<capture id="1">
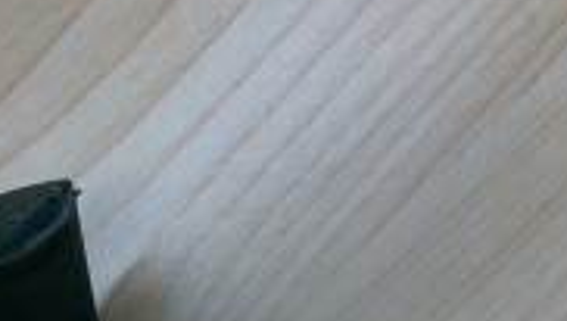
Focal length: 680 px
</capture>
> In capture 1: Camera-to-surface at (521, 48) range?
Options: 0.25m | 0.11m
0.11m
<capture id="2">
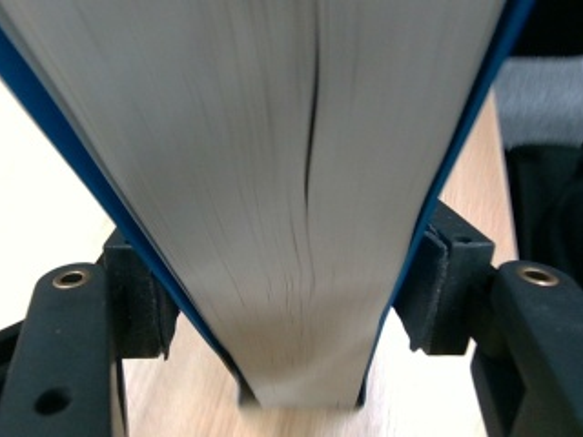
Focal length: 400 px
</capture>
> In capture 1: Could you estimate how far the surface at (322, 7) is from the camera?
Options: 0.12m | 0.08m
0.12m
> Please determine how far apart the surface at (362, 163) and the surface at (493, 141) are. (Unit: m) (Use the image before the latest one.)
0.02m.
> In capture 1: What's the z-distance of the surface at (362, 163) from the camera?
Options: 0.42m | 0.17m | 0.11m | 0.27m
0.11m
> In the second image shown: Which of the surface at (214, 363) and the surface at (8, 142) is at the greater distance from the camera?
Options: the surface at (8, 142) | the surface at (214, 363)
the surface at (8, 142)
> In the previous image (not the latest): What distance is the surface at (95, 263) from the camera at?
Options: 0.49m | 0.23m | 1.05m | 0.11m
0.11m
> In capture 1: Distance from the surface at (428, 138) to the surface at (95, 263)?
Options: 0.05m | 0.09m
0.05m
